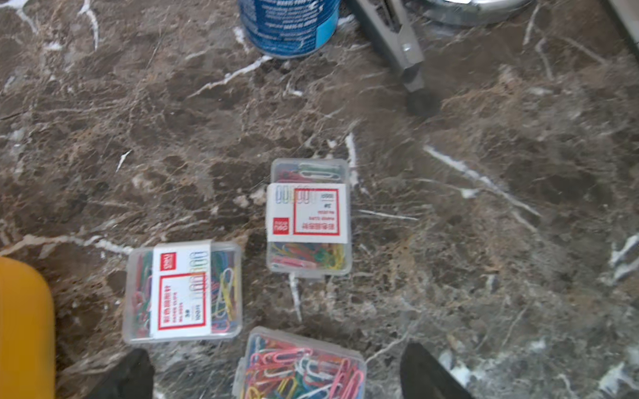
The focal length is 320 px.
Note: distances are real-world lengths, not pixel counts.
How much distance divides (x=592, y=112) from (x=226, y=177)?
275mm

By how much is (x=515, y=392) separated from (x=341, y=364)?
4.21 inches

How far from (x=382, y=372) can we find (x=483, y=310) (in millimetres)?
73

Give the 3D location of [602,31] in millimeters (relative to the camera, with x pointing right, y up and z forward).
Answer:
(224, 127, 284)

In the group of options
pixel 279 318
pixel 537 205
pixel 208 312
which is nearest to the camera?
pixel 208 312

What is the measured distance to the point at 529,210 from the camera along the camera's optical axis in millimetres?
241

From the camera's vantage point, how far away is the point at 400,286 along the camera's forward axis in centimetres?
22.0

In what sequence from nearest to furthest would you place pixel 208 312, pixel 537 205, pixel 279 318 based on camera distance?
pixel 208 312
pixel 279 318
pixel 537 205

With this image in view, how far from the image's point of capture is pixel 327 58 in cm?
26.0

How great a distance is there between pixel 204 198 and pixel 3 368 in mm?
134

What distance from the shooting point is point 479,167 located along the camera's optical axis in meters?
0.25

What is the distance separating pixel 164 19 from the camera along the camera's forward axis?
0.26 m

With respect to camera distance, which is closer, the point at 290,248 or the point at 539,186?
the point at 290,248

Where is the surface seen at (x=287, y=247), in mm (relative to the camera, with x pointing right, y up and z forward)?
(-21, -27, 197)

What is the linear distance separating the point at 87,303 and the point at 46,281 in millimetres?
35

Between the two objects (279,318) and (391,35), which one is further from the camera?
(391,35)

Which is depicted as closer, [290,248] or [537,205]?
[290,248]

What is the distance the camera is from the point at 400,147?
245 mm

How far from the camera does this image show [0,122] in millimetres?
223

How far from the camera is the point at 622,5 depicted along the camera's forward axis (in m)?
0.35

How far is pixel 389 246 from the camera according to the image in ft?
0.74

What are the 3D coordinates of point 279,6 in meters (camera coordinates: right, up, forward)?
(-0.028, 0.122, 0.209)

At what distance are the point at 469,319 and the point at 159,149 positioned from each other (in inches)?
9.44
